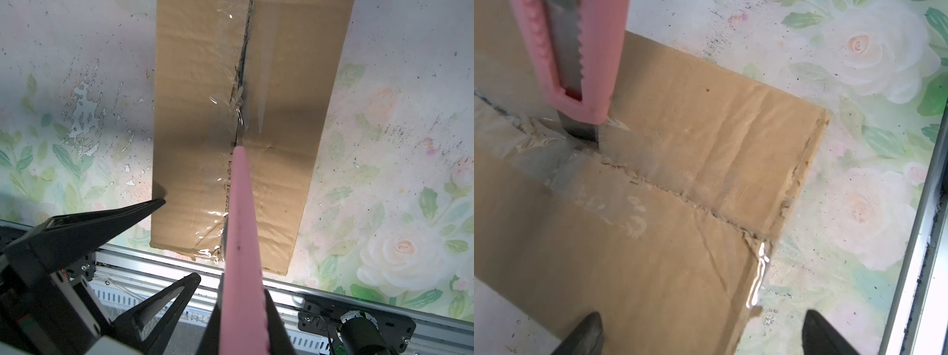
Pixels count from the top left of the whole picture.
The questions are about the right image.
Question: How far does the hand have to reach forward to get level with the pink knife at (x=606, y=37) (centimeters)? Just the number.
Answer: 1.0

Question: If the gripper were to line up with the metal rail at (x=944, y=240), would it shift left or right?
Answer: right

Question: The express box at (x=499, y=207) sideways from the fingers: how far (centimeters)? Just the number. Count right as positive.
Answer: -8.8

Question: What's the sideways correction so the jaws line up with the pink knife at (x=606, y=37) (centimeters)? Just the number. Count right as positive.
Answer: -2.2

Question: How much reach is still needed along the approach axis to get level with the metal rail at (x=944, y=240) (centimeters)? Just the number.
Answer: 13.3

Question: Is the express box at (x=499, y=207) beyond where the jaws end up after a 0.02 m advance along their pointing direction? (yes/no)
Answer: yes

